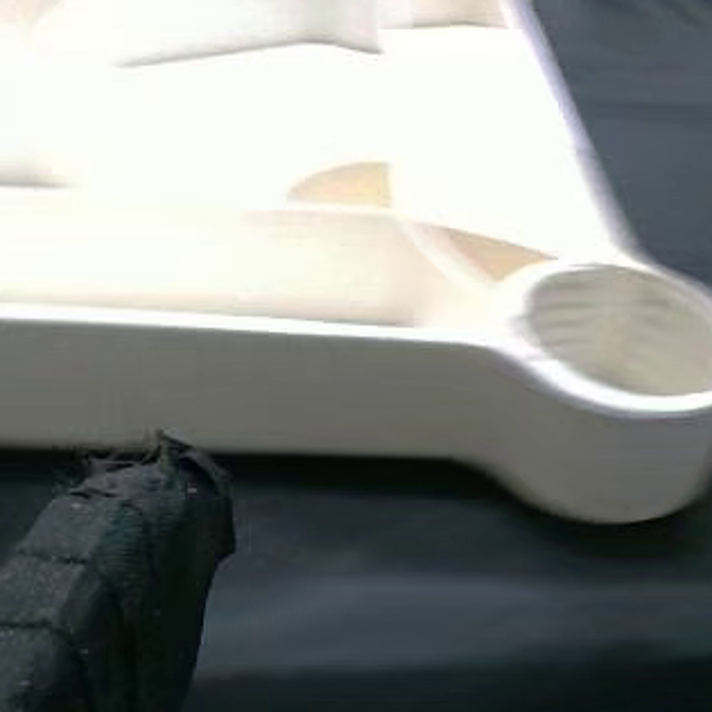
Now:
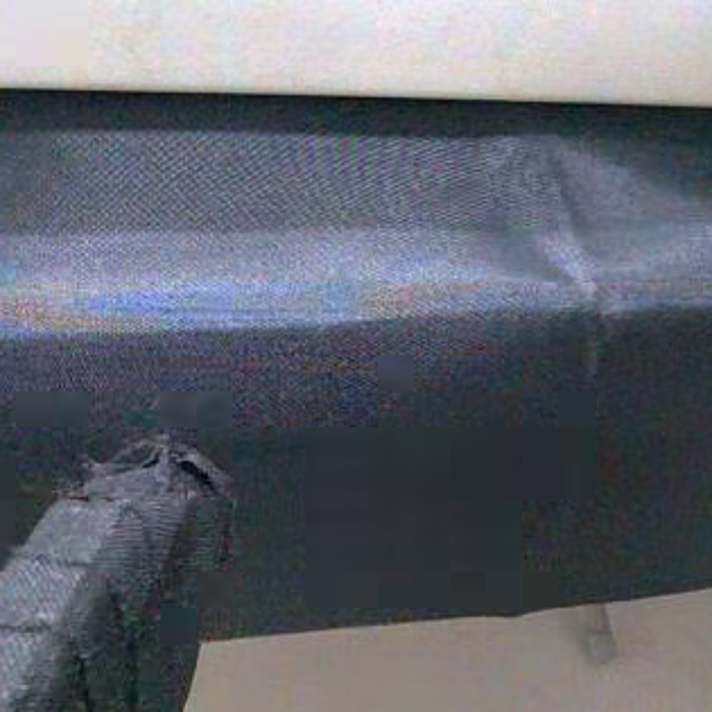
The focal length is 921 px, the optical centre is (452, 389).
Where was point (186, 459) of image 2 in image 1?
on the gripper
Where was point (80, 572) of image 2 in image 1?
on the gripper
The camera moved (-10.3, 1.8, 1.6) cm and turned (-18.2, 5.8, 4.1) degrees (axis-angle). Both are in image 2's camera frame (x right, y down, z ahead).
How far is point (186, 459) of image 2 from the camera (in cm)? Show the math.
Match in image 1: it moves with the camera, so can't triangulate
Depth ≈ 9.6 cm
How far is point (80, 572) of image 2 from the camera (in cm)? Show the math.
Match in image 1: it moves with the camera, so can't triangulate
Depth ≈ 7.3 cm
